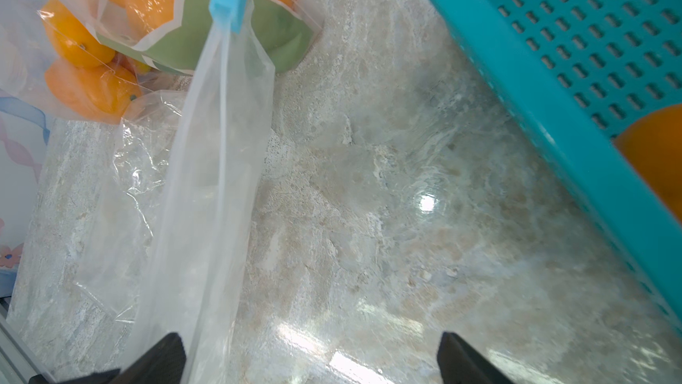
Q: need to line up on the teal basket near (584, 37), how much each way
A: 171 mm right, 97 mm up
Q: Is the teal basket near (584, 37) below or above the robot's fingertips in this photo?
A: above
